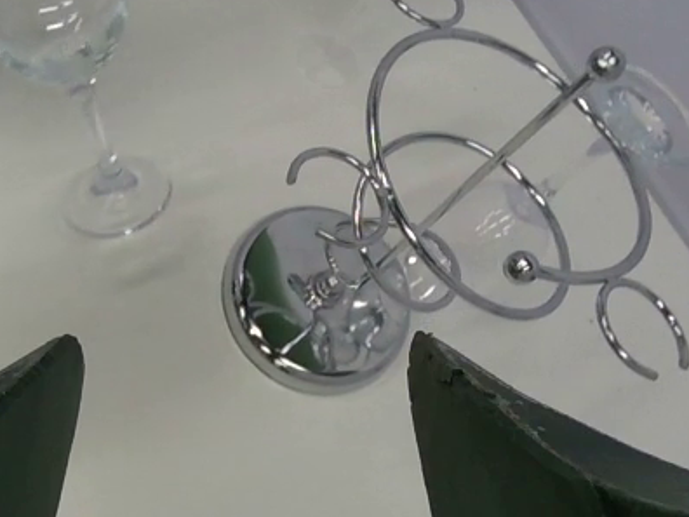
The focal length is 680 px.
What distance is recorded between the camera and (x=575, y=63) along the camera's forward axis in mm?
770

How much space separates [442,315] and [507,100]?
0.854 ft

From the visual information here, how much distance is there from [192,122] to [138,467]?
0.275 metres

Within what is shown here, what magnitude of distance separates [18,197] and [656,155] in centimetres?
40.6

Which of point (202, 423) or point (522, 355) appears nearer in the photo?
point (202, 423)

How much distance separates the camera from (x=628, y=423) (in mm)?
598

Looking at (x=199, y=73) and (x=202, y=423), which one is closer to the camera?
(x=202, y=423)

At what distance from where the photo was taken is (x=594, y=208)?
0.690m

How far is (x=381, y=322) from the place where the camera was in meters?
0.523

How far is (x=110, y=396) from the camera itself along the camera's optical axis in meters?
0.437

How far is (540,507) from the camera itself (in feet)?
0.282

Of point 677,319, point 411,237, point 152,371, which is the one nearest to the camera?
point 411,237

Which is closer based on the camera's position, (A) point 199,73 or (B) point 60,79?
(B) point 60,79

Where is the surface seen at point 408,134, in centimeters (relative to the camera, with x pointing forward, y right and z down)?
(63.4, 5.6, -11.3)

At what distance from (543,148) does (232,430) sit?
1.392 ft

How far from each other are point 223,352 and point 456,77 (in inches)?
14.91

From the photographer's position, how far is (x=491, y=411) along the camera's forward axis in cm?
10.3

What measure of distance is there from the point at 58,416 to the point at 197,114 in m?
0.460

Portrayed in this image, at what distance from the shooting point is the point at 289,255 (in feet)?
1.691

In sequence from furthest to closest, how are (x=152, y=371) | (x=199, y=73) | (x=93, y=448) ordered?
(x=199, y=73) > (x=152, y=371) > (x=93, y=448)

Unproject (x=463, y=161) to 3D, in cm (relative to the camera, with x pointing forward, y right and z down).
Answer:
(64.9, 10.8, -9.0)

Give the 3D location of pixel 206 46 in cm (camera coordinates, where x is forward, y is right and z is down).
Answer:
(58.4, -12.1, -18.5)

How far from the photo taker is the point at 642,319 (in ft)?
2.146
